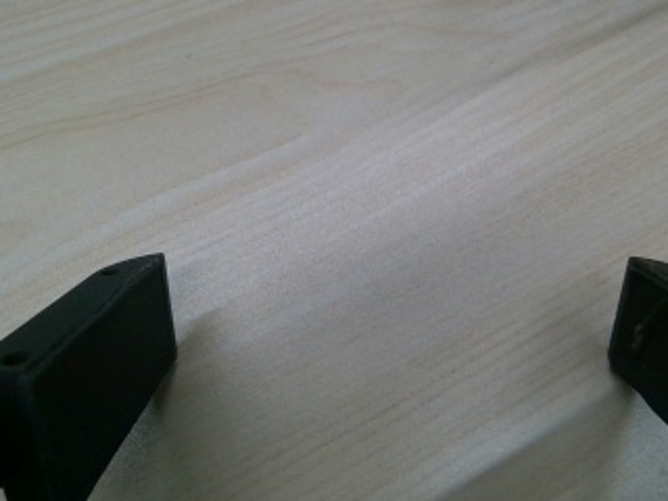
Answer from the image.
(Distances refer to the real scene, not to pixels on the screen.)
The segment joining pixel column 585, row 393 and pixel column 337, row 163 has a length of 8.0 cm.
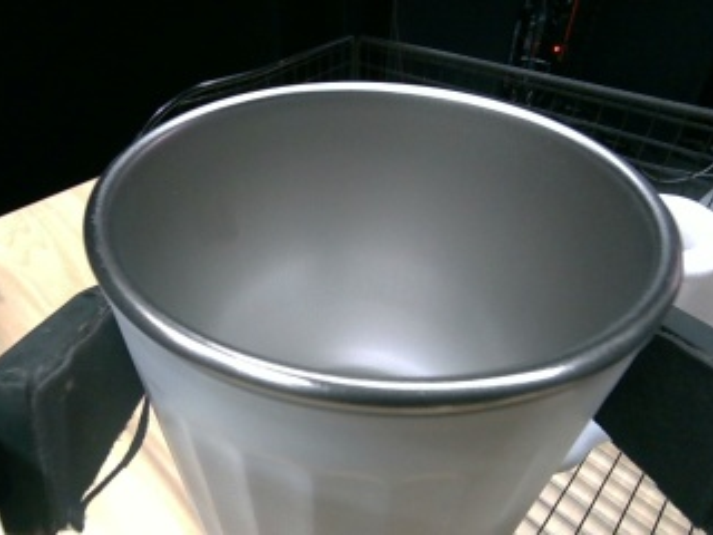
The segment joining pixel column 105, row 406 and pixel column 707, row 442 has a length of 8.5 cm.
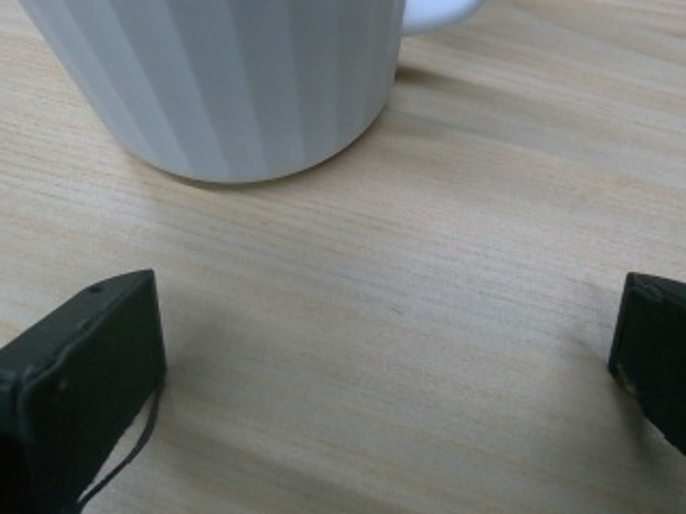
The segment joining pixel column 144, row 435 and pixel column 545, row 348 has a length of 8.2 cm.
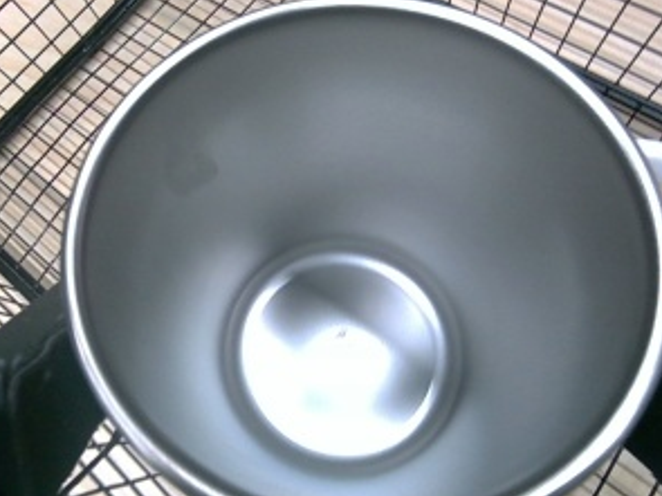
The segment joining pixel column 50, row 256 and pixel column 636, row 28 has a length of 26.2 cm.
